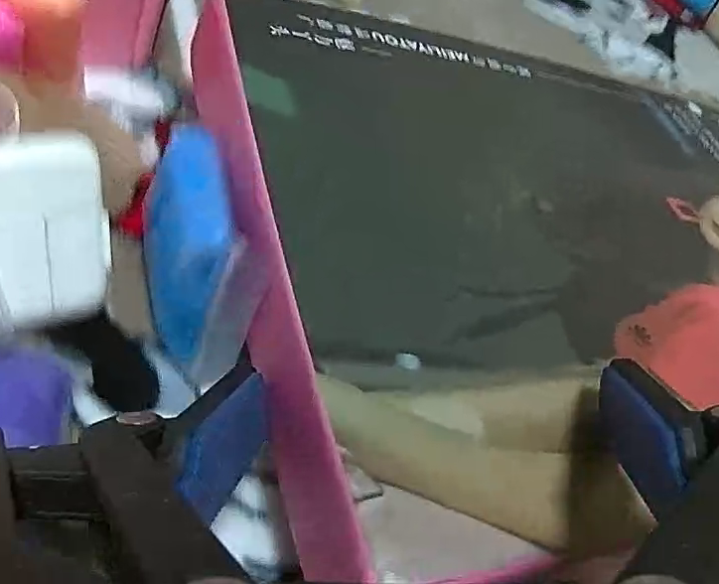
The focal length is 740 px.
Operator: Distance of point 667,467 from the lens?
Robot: I'd say 10.3 cm.
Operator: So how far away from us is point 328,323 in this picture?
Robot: Depth: 14.7 cm.
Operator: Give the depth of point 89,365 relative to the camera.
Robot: Somewhere near 17.4 cm.
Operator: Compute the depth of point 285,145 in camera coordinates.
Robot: Roughly 17.5 cm from the viewpoint.
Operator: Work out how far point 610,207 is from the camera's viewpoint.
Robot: Around 20.6 cm.
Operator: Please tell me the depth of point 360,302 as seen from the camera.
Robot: The camera is 15.3 cm from point 360,302.
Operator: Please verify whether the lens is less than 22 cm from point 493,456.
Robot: yes
